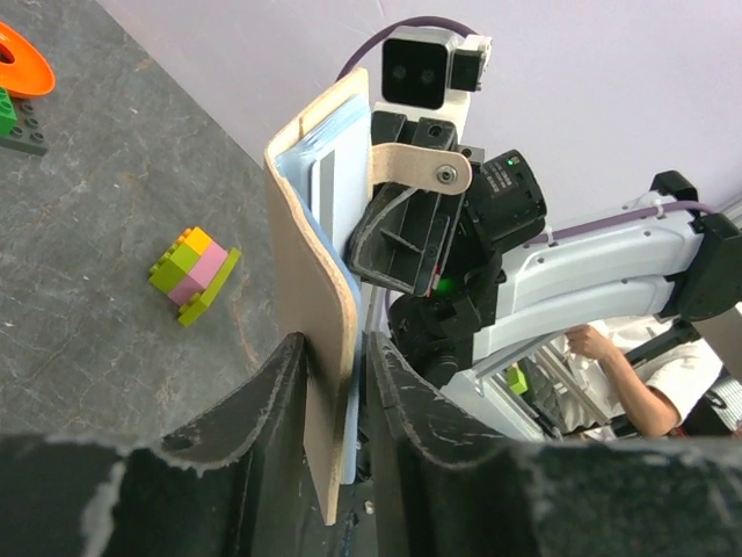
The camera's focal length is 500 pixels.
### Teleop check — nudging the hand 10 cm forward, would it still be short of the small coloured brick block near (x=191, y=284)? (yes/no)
Yes

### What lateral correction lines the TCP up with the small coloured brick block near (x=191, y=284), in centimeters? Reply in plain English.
Just about 12.0 cm to the left.

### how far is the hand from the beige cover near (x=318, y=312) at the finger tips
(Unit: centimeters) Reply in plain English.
Distance is 1.8 cm.

